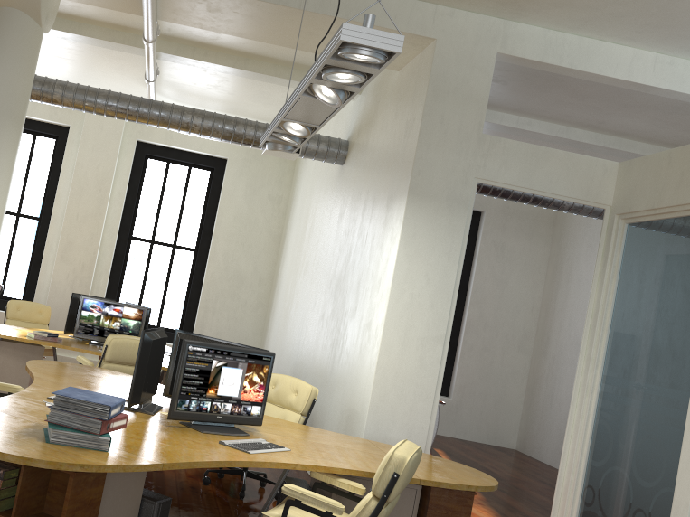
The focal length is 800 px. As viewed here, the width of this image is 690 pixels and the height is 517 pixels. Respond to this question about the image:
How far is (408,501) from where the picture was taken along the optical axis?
5373 mm

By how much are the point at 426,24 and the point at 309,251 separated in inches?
174

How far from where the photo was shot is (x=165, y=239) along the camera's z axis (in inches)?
821

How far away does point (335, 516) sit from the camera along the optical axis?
4.21 metres

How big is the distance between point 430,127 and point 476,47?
2.68 feet

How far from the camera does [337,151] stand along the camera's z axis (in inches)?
386

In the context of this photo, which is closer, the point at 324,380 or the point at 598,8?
the point at 598,8

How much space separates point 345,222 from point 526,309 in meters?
6.51

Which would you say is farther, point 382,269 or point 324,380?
point 324,380

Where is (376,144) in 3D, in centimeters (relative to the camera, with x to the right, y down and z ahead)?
(31, -119, 849)

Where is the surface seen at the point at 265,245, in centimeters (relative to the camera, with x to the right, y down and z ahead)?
(-136, -22, 1370)

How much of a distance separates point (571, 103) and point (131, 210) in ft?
24.0

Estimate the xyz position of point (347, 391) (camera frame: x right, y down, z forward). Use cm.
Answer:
(1, 125, 763)

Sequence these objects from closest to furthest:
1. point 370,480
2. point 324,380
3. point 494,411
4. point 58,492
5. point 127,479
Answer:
point 58,492, point 127,479, point 370,480, point 324,380, point 494,411

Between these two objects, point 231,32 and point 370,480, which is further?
point 231,32

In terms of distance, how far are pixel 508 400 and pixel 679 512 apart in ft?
28.8

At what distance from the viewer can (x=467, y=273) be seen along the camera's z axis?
579 inches

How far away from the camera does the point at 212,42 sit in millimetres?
9045

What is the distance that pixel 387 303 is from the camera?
6977 mm

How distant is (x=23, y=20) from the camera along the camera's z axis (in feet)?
21.7

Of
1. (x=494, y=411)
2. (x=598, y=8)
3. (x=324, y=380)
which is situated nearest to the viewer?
(x=598, y=8)

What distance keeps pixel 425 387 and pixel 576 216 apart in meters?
8.05

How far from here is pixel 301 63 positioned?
937 cm
